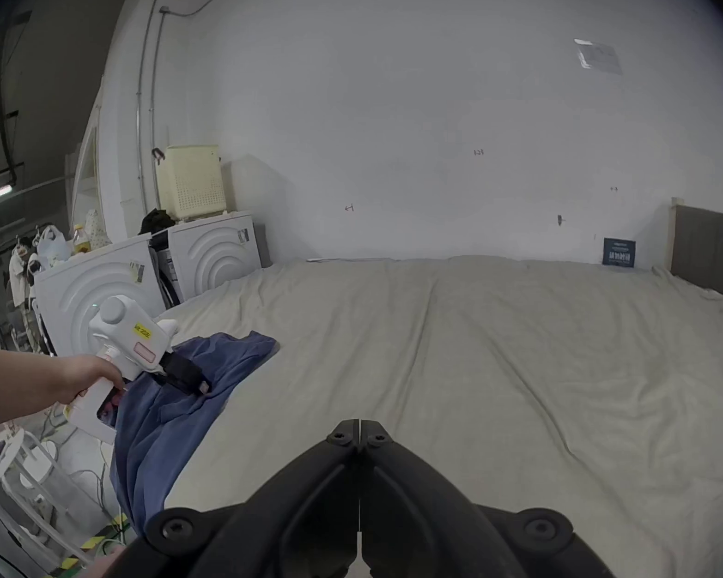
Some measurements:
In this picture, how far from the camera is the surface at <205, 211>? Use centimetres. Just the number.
138

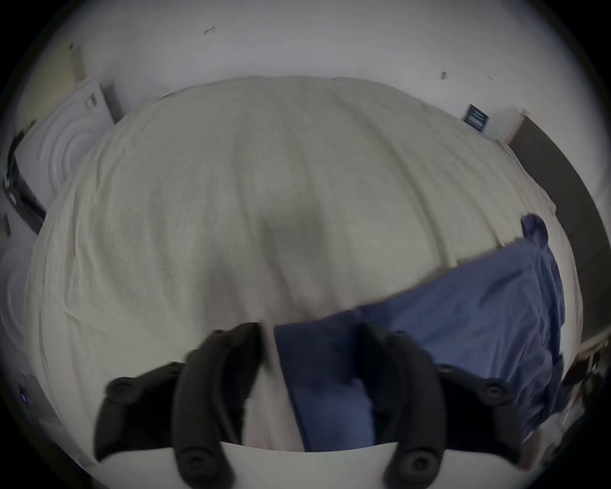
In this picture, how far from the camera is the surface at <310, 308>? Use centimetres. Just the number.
11

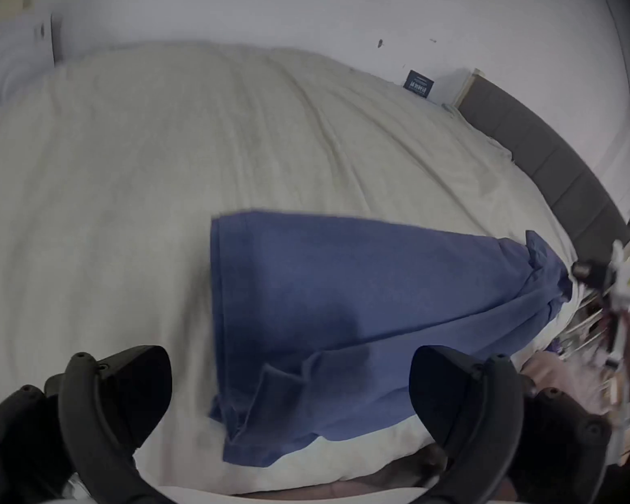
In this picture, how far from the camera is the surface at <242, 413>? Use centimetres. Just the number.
11

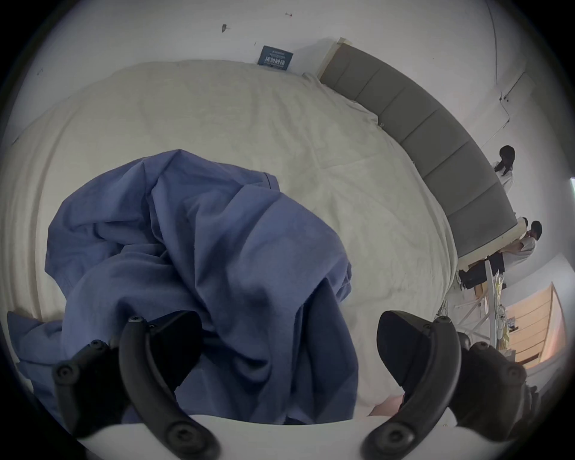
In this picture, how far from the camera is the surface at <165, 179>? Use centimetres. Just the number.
14

